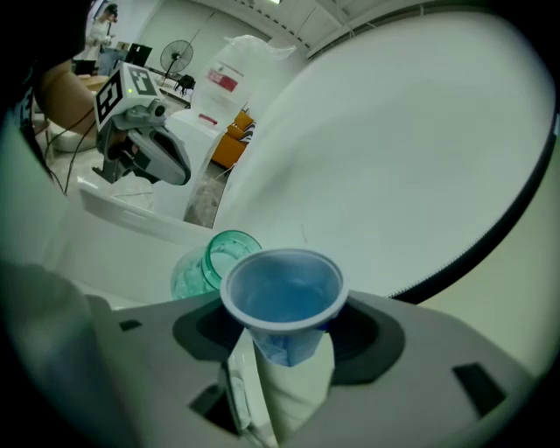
Question: How much distance separates the camera from the spot at (316, 114) (cm)?
Answer: 38.1 centimetres

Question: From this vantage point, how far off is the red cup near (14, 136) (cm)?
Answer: can't see any red cup

Question: Locate a blue cup and estimate the distance from the camera (cm).
Answer: (282, 293), 10.4 centimetres

Question: Which is the more faraway one, the spot at (280, 269) or the spot at (190, 234)?
Answer: the spot at (190, 234)

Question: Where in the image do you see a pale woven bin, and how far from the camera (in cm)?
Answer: not in view

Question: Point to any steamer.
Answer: no steamer in this image

